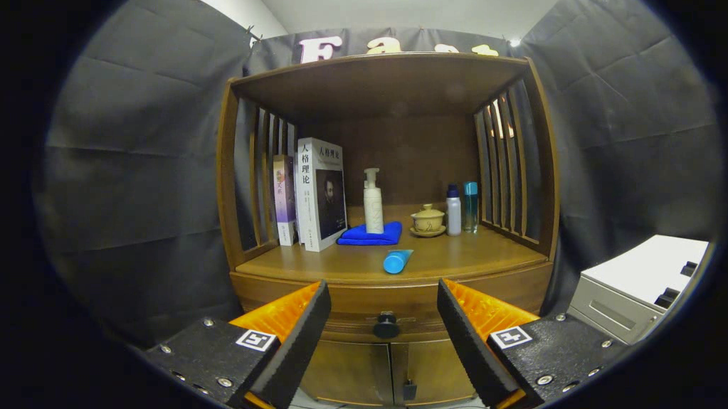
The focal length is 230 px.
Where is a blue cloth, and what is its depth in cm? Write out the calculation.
Position in the image: (354, 237)
Edge pixels: (340, 237), (401, 232)
Size in the image = √((401 - 340)² + (237 - 232)²) = 61 px
Real size ≈ 14.0 cm
Depth = focal length · real size / size in the image = 230 · 14.0 / 61 = 52.8 cm
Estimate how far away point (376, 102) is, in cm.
52.3
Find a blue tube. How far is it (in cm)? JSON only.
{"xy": [398, 256], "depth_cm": 33.5}
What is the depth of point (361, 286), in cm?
29.8
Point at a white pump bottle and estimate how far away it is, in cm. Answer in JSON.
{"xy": [372, 192], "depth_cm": 55.1}
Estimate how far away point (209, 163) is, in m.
0.80
